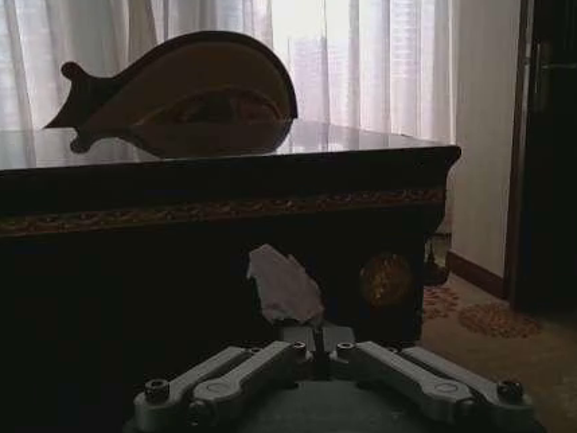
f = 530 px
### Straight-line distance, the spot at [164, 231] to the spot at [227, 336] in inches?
3.4

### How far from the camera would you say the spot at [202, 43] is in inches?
71.2

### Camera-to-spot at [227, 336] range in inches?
14.5

